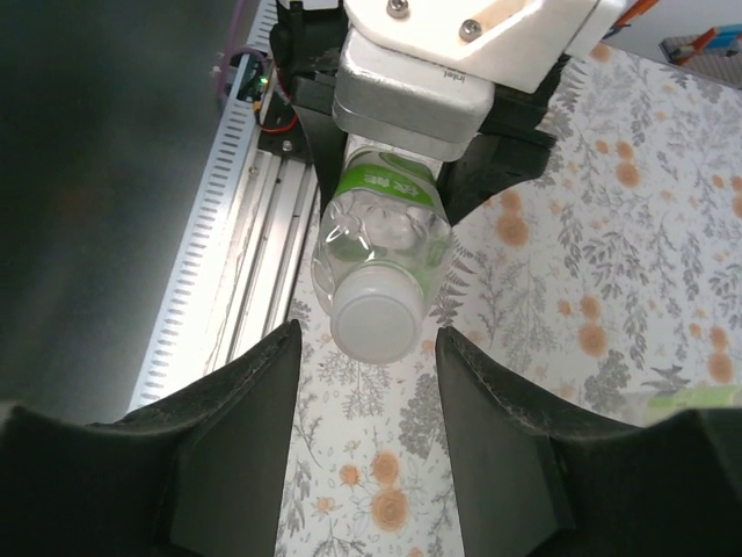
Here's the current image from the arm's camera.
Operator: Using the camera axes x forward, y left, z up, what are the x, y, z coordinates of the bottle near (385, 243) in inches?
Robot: (7.4, -0.2, 0.5)
